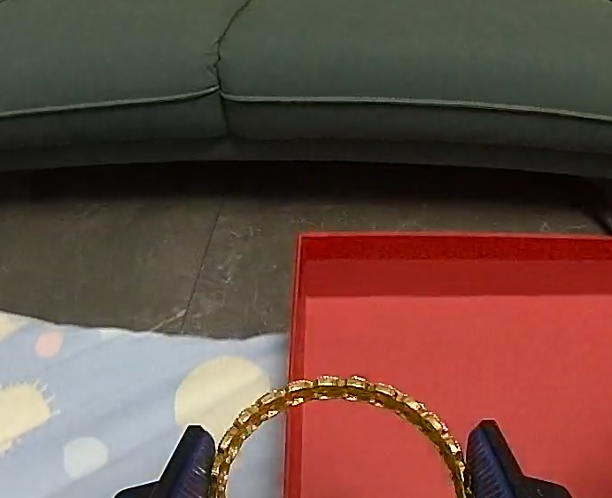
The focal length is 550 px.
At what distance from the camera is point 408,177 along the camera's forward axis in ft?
3.545

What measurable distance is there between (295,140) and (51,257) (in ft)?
1.729

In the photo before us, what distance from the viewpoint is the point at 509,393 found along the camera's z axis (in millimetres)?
269

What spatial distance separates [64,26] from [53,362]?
0.711 m

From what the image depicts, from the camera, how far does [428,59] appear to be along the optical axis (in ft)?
2.280

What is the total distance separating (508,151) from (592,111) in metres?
0.140

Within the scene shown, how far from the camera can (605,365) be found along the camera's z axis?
0.910ft

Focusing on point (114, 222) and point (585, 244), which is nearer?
point (585, 244)

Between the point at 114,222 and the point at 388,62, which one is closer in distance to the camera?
the point at 388,62

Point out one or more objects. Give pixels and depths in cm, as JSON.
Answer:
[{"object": "red box", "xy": [564, 380], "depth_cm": 27.2}, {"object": "planet-print cloth", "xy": [6, 469], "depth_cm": 24.2}]

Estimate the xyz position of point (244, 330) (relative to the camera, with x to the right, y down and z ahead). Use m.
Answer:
(-0.094, 0.121, 0.819)

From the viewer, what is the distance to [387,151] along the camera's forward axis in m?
0.793

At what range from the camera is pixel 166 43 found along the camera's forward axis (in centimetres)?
74.2

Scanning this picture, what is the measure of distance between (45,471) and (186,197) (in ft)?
2.841

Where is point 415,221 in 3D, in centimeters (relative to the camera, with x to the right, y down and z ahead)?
(19.8, -5.0, 98.3)

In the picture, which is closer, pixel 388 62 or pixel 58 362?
pixel 58 362

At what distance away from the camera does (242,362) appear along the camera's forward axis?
290 millimetres

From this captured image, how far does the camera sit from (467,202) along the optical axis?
101.9cm
